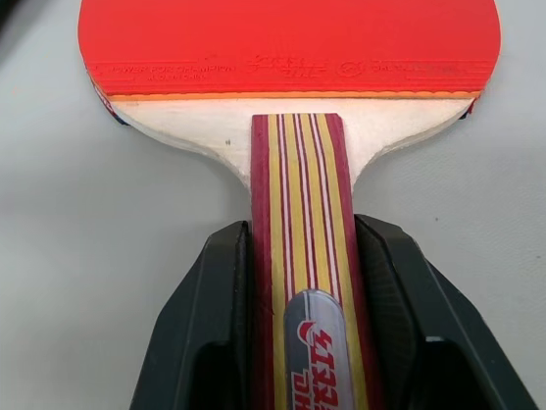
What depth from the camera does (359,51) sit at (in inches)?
4.49

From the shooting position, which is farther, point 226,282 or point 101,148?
point 101,148

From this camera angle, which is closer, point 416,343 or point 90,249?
point 416,343

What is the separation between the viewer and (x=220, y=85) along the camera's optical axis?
0.353ft

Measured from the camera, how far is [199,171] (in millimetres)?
116

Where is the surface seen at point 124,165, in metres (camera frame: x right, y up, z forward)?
(-0.044, 0.012, 0.114)

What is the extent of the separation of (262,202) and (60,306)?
5.7 cm

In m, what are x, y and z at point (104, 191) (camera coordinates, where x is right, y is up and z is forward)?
(-0.049, 0.004, 0.109)

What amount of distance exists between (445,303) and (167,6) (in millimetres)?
109

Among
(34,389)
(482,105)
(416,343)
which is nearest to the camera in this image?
(416,343)

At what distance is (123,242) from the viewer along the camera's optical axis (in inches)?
4.08

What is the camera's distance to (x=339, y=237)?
8.5 centimetres

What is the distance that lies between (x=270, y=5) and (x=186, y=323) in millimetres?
98

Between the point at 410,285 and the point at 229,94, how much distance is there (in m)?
0.070

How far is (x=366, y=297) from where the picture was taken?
80 millimetres

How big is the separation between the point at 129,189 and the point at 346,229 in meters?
0.064

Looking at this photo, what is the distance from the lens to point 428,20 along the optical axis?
11.8 cm

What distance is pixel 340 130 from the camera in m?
0.102

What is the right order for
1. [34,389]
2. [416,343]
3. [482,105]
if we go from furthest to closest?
[482,105]
[34,389]
[416,343]

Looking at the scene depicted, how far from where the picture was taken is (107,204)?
0.354 ft

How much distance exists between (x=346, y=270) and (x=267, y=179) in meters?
0.028

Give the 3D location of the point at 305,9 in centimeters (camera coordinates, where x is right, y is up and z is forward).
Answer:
(1.0, 6.0, 11.7)
